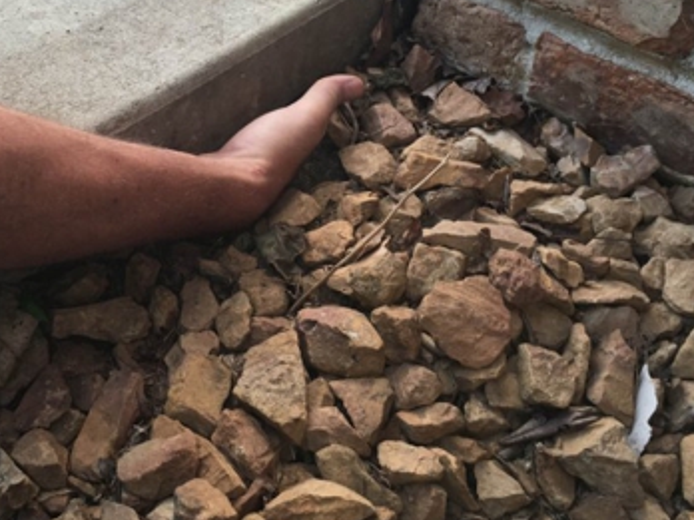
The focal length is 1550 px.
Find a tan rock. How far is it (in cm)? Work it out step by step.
Pixel: (276, 385)
Opposite edges: (268, 339), (292, 441)
Span in pixels = √((292 − 268)² + (441 − 339)²) = 105 px
Real span ≈ 5.7 cm
Depth = focal length × real span ÷ span in pixels = 1550 × 5.7 ÷ 105 = 84.1 cm
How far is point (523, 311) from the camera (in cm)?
88.1
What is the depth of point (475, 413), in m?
0.850
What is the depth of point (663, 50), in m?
0.929
